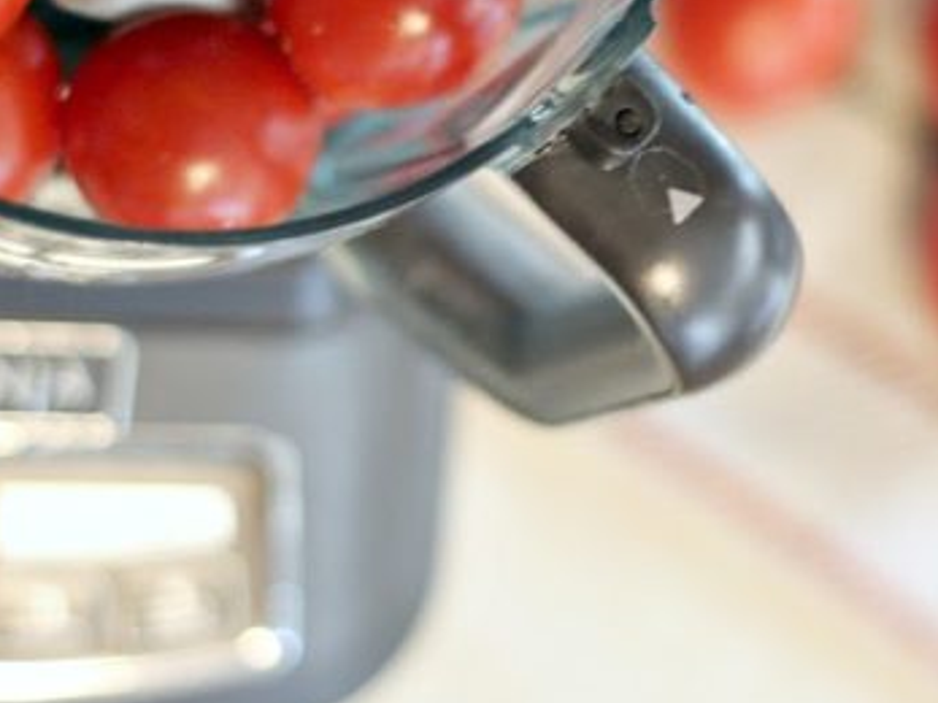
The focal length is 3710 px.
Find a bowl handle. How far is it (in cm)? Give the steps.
Position in the image: (593, 263)
Edge pixels: (382, 306), (787, 220)
Size in the image = sqrt((787 - 382)^2 + (306 - 220)^2) = 414 px
Actual size: about 7.6 cm
Distance = focal length * actual size / size in the image = 3710 * 7.6 / 414 = 68.1 cm
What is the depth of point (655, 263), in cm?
66.3
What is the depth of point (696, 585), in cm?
88.8
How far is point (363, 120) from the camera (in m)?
0.704
